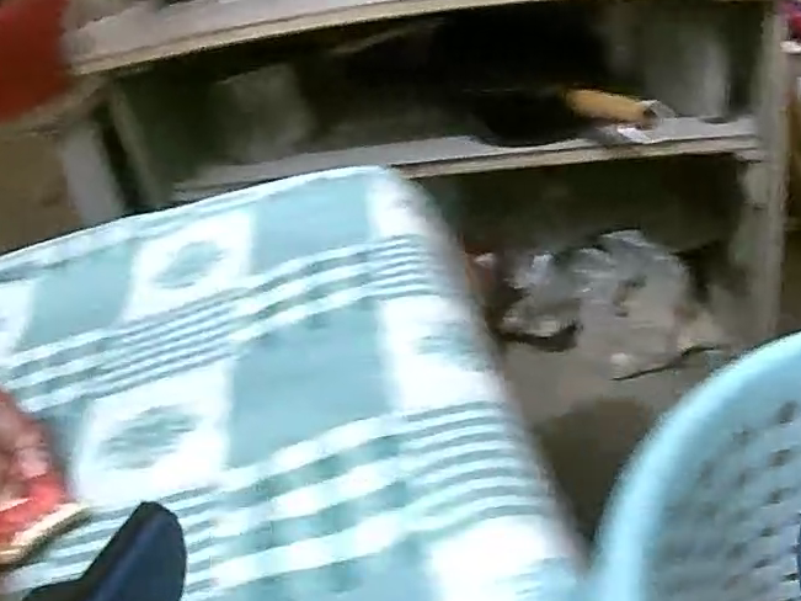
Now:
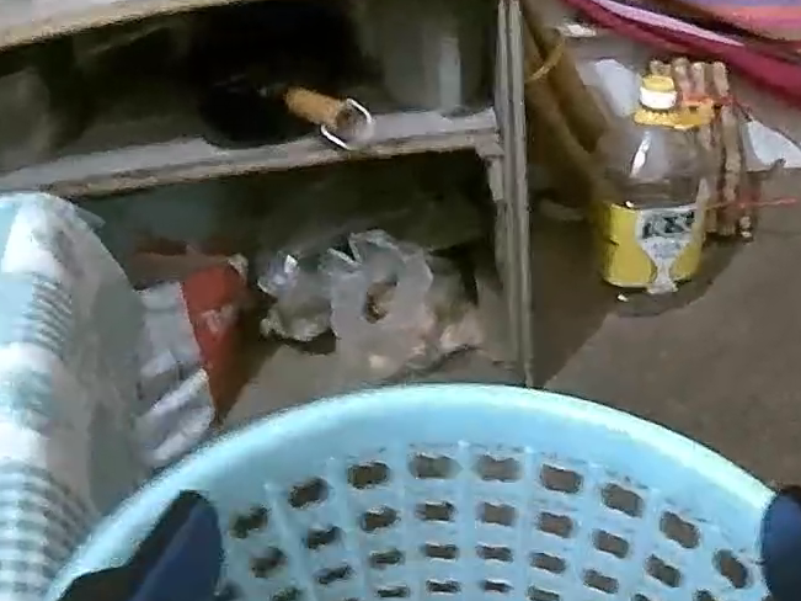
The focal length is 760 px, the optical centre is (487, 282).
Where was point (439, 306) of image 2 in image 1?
[679, 305]
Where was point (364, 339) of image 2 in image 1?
[613, 335]
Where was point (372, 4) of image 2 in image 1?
[633, 14]
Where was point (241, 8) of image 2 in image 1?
[489, 15]
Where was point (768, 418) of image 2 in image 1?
out of view
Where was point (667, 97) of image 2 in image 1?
out of view
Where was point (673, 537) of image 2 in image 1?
out of view
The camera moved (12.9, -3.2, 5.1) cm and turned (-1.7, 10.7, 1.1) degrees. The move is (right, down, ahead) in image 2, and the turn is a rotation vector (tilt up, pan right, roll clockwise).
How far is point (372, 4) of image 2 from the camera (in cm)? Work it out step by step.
Same point in image 1: (633, 14)
Lens distortion: too large to triangulate
Depth ~ 80.3 cm
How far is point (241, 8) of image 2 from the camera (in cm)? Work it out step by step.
Same point in image 1: (489, 15)
Lens distortion: too large to triangulate
Depth ~ 88.1 cm
